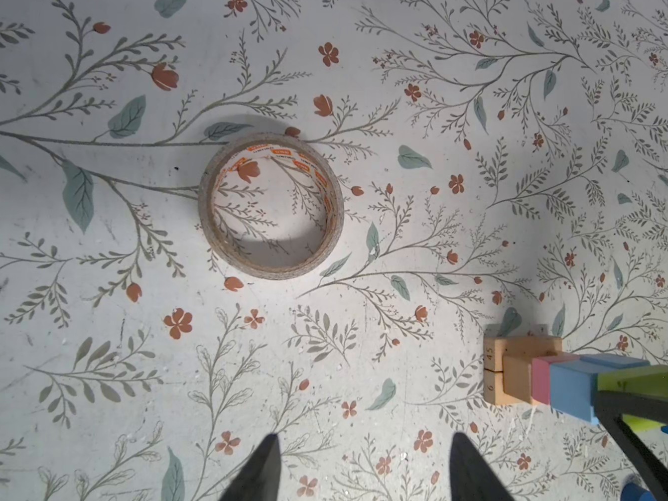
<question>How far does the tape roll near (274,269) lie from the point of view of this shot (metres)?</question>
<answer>0.218m, roughly.</answer>
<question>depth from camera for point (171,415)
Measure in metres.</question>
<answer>Roughly 0.217m from the viewpoint.</answer>
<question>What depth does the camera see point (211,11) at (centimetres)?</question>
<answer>24.8cm.</answer>
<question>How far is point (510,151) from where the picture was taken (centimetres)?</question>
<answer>Roughly 30.6cm from the viewpoint.</answer>
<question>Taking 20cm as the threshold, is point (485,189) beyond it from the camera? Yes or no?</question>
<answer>yes</answer>
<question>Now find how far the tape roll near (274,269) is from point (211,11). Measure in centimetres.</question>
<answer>Just about 17.6cm.</answer>
